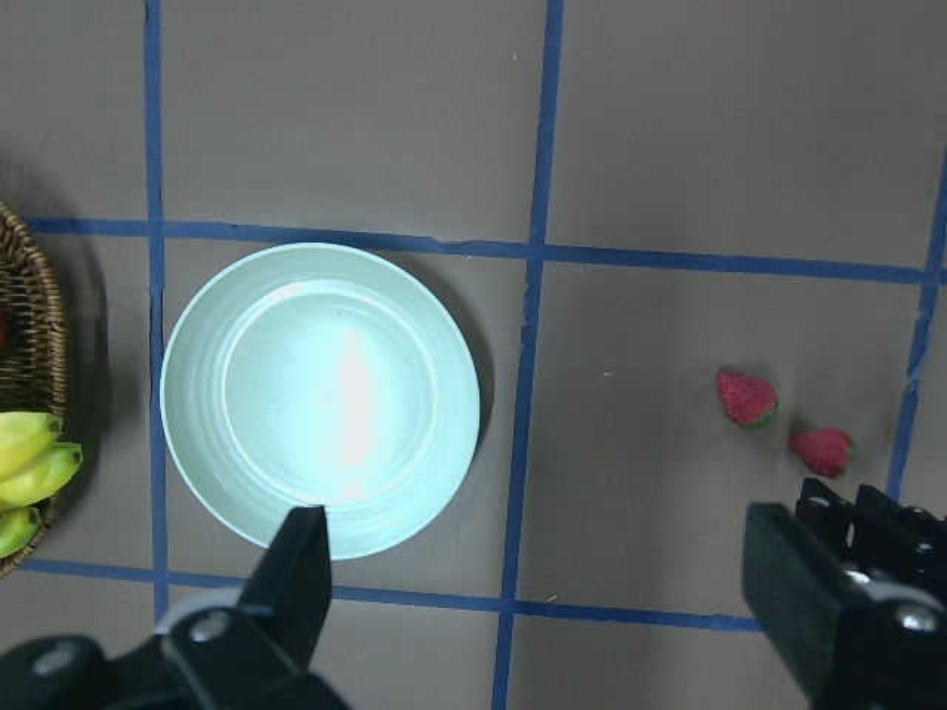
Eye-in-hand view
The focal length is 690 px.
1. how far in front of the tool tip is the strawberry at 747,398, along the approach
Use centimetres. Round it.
25cm
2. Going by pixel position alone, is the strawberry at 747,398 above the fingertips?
yes
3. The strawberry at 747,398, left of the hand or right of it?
right
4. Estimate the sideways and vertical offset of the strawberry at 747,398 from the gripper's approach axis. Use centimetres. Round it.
right by 14cm, down by 4cm
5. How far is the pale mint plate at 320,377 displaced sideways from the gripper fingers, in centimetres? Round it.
left by 12cm
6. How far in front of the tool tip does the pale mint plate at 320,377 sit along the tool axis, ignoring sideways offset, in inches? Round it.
11in
